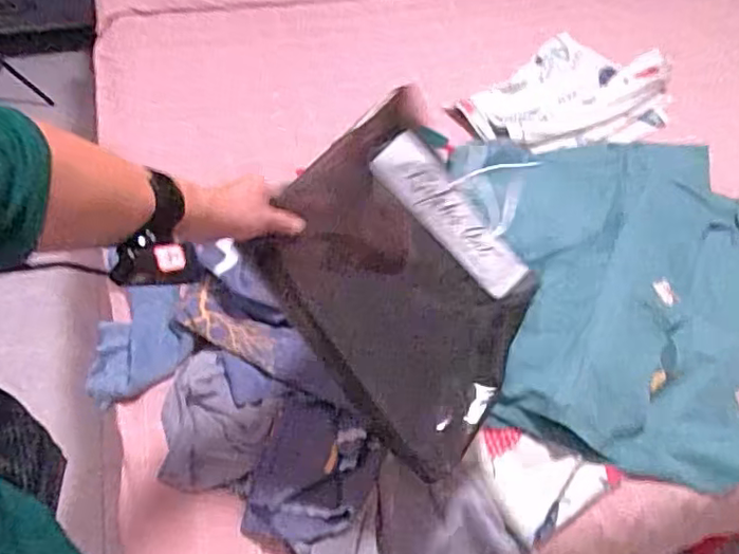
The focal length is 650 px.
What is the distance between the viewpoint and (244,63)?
4.985ft

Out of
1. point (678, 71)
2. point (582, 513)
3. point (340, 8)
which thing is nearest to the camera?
point (582, 513)

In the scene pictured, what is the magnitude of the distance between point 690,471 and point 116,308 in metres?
0.906

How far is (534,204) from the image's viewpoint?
1.027 meters

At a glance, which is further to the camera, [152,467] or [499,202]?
[152,467]

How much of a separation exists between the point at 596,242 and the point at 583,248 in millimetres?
35

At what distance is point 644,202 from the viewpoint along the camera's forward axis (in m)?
1.108

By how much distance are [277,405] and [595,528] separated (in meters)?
0.455

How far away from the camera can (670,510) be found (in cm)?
86.5

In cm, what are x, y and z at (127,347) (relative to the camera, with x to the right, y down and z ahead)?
(-35.9, 10.4, 97.2)

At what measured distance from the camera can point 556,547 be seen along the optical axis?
0.846 metres

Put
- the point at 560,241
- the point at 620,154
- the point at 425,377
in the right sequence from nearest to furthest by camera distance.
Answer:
the point at 425,377
the point at 560,241
the point at 620,154

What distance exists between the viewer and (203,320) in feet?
3.128

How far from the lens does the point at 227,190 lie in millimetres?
634

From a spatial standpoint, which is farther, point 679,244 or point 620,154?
point 620,154

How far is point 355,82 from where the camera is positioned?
5.037 feet

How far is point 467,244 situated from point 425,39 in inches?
38.25

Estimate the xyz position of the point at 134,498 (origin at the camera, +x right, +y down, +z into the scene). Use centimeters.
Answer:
(-30.3, 28.6, 84.6)

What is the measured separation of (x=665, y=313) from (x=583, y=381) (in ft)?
0.667

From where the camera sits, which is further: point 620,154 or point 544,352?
point 620,154

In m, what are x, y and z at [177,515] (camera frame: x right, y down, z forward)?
(-0.245, 0.304, 0.832)

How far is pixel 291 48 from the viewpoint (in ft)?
5.081

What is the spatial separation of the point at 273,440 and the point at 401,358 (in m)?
0.230
